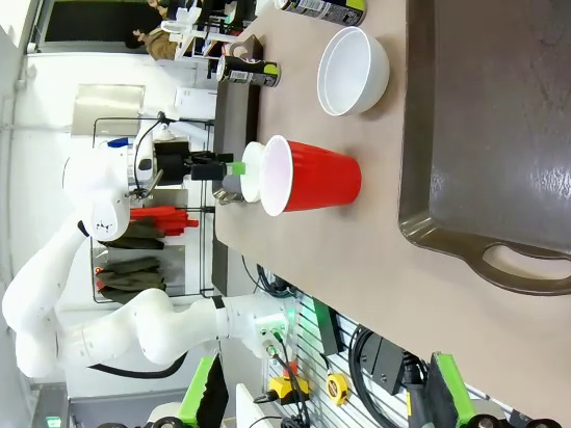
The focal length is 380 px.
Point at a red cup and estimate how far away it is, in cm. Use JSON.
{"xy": [306, 177], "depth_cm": 41.6}
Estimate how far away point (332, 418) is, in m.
0.840
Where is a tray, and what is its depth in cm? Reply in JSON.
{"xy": [469, 199], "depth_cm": 32.2}
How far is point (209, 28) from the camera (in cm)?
279.4
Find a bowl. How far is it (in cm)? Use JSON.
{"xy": [354, 70], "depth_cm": 45.7}
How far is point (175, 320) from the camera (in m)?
0.877
